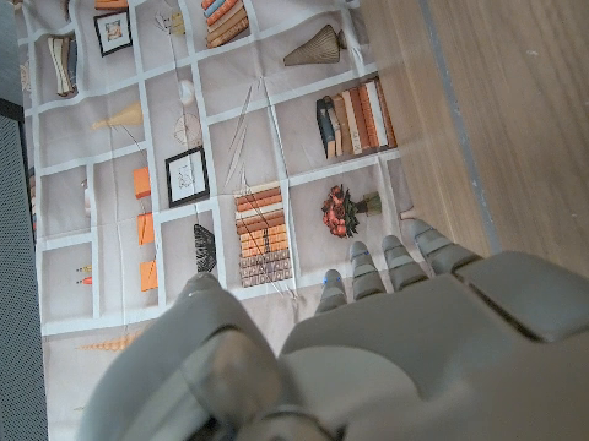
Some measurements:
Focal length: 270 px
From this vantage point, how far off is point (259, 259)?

22.0 inches

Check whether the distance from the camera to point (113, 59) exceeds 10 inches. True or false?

True

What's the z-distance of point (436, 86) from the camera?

10.7 inches

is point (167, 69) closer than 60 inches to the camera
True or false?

True

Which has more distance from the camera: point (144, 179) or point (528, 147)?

Point (144, 179)

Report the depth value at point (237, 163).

23.6 inches

